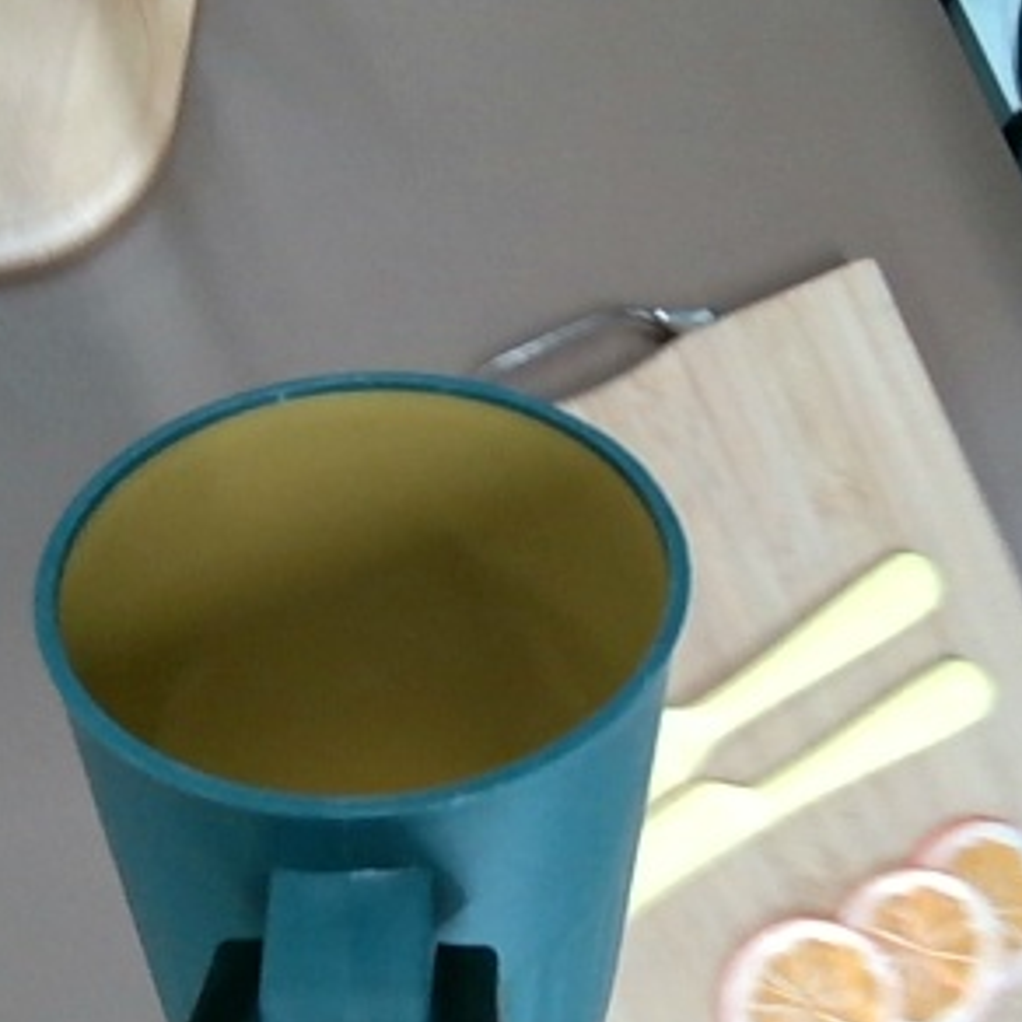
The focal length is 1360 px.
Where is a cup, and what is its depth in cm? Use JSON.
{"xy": [362, 617], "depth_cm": 21.5}
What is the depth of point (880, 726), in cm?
45.9
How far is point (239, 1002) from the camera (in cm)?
14.5
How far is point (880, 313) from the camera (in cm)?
48.0
